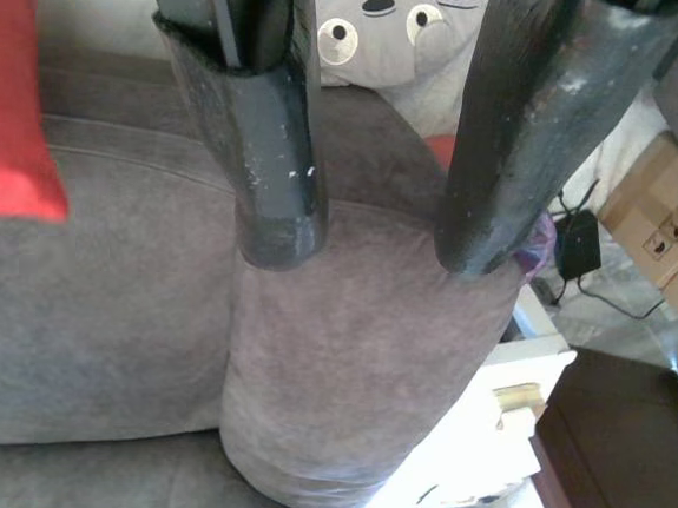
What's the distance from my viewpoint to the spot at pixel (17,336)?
Depth: 50.7 centimetres.
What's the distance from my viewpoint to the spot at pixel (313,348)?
Depth: 43.7 centimetres.
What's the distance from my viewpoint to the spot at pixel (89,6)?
Depth: 69.4 centimetres.
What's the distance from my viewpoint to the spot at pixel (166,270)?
Depth: 48.9 centimetres.
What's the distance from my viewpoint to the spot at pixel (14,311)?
Depth: 48.3 centimetres.
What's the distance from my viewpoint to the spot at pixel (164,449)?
Depth: 75.4 centimetres.
